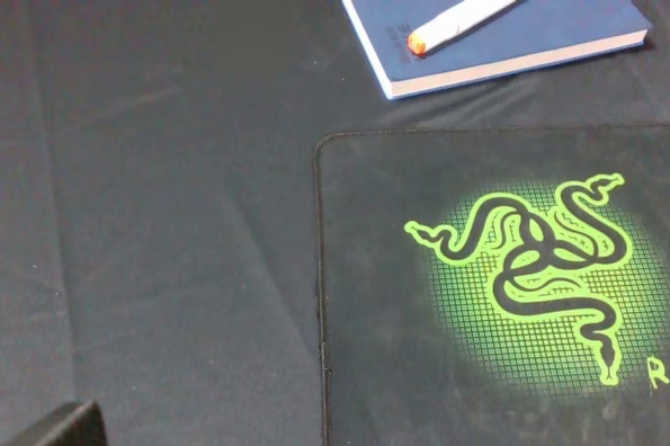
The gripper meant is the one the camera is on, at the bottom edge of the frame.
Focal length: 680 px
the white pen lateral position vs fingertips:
6 cm to the right
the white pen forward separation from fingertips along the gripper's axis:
42 cm
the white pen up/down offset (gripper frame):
5 cm up
